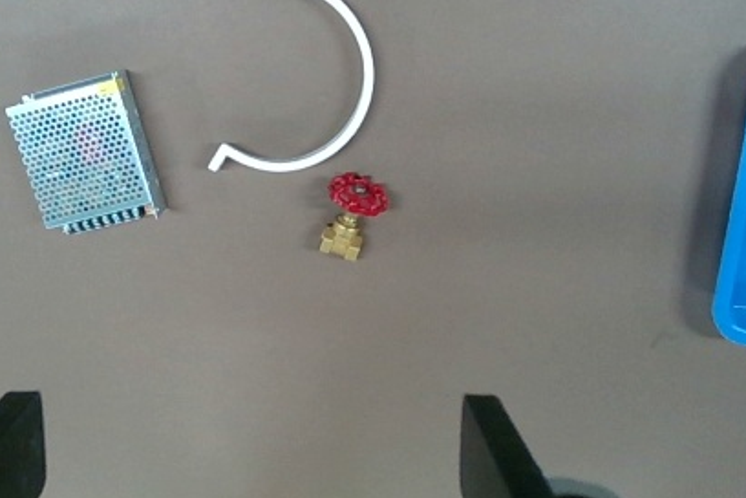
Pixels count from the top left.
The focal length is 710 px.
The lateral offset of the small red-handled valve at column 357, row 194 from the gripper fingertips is 61 millimeters to the right.
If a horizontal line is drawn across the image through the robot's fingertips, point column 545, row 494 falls below it.
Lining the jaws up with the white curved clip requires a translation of 49 millimeters to the left and 34 millimeters up.
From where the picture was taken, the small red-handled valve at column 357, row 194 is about 597 millimeters away.
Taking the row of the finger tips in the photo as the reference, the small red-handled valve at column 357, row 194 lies above it.
